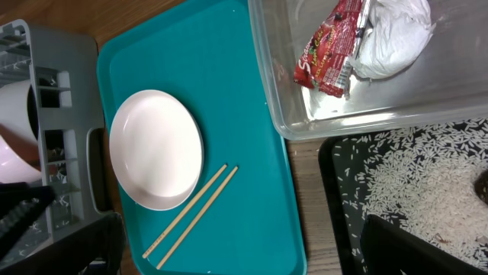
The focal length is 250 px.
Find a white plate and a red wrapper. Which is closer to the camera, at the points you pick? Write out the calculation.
White plate: pixel (156, 146), depth: about 40.4 cm
Red wrapper: pixel (322, 69), depth: about 27.1 cm
Depths: 27.1 < 40.4
Answer: red wrapper
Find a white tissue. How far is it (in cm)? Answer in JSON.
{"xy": [393, 45], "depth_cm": 22.5}
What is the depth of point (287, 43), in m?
0.30
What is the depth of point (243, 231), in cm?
35.1
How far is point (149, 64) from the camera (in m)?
0.40
